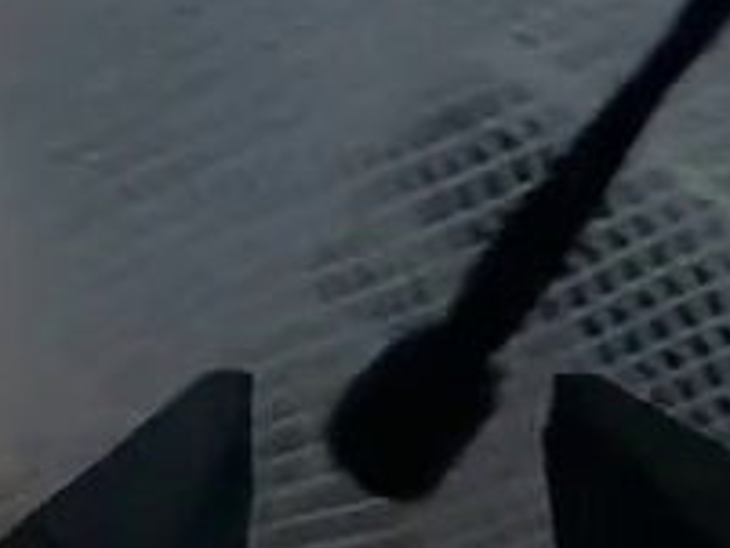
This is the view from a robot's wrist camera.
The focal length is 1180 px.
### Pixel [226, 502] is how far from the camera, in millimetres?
Approximately 85 mm

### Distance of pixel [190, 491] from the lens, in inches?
Approximately 3 in

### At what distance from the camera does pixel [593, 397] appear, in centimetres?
Approximately 10 cm

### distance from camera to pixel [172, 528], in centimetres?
Approximately 7 cm

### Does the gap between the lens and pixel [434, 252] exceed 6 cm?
Yes

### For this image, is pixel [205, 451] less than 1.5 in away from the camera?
No

